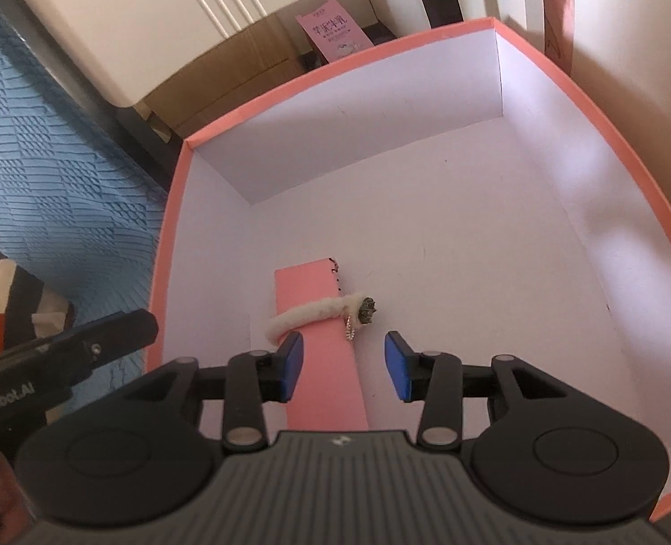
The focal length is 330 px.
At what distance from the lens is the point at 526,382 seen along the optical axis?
0.08 metres

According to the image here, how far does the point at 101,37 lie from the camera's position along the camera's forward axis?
168 mm

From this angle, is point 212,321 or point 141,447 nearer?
point 141,447

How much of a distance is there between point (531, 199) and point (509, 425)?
0.25 metres

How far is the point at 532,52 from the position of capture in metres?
0.18

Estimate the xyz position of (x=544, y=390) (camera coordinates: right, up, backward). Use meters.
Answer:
(0.053, -0.030, -0.069)

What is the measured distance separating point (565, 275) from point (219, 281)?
0.911ft

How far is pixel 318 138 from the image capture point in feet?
0.95

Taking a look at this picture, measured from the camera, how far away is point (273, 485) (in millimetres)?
46

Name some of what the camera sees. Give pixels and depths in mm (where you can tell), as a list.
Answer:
- fuzzy white band (311, 317)
- long pink flat case (320, 342)
- striped cloth (10, 297)
- cardboard box (230, 90): 812 mm

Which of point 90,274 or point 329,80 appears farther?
point 90,274

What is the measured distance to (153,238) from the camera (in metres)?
0.37

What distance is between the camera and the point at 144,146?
26.3 cm

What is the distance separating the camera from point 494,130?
27.9 cm

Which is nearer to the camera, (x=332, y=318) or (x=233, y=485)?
(x=233, y=485)

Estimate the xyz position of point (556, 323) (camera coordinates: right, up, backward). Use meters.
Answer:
(0.161, -0.037, -0.205)

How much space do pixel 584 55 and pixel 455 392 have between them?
1.061ft
